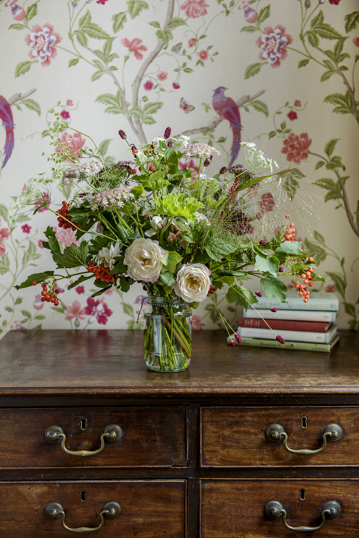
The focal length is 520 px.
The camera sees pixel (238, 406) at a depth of 0.950 meters.
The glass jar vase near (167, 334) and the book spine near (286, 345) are 0.298 meters apart.
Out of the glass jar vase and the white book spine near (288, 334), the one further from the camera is the white book spine.
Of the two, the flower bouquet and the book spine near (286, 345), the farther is the book spine.
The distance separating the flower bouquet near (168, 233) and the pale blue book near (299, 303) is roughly 0.367 meters.
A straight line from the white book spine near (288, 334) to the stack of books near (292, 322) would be 0.027 meters long.
